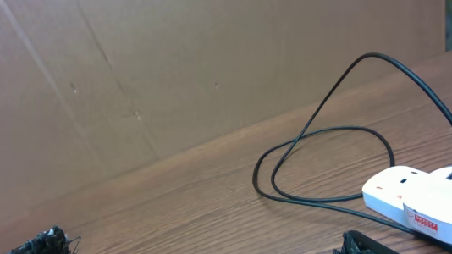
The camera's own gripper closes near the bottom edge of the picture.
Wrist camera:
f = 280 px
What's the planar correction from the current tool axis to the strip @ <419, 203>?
right: 7.0 inches, down: 2.8 inches

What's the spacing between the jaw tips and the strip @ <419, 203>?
about 8.9 inches

